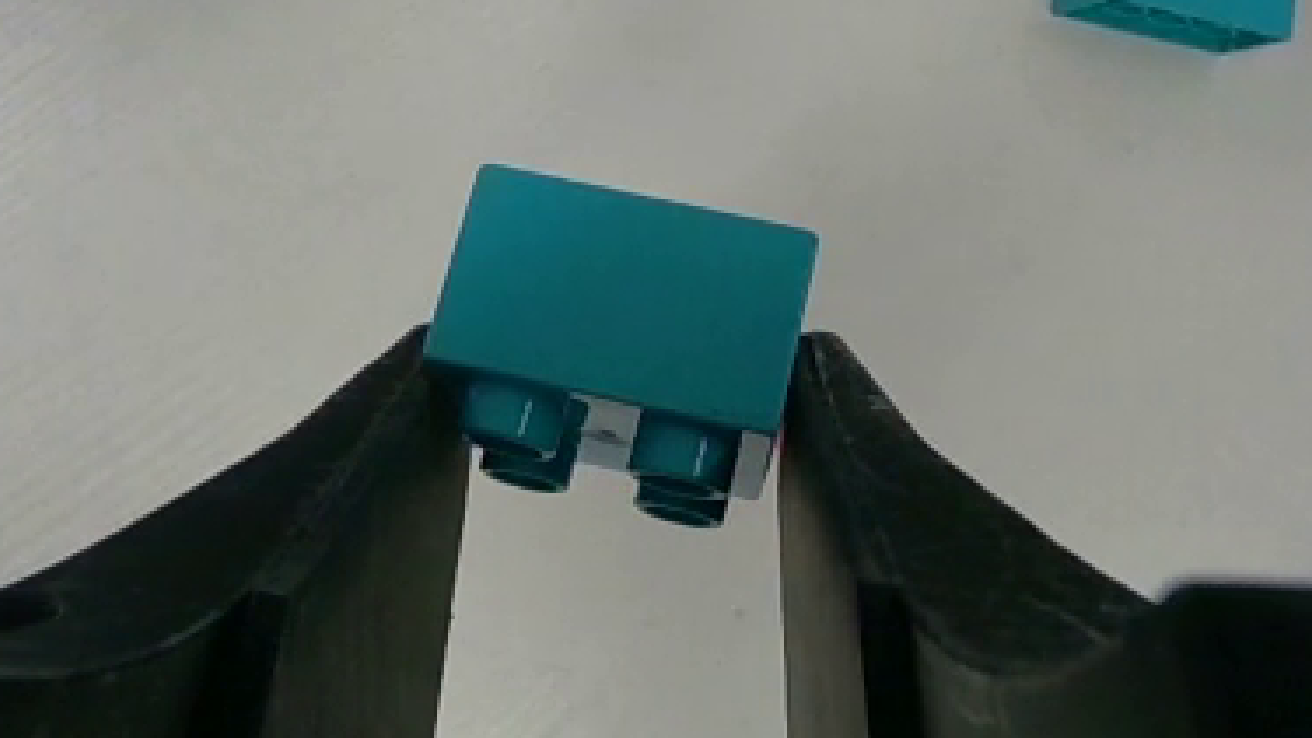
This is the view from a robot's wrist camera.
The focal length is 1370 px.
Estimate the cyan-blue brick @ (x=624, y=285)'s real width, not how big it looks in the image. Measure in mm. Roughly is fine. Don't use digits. thirty-one millimetres
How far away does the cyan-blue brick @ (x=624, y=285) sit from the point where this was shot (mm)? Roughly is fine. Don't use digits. one hundred nineteen millimetres
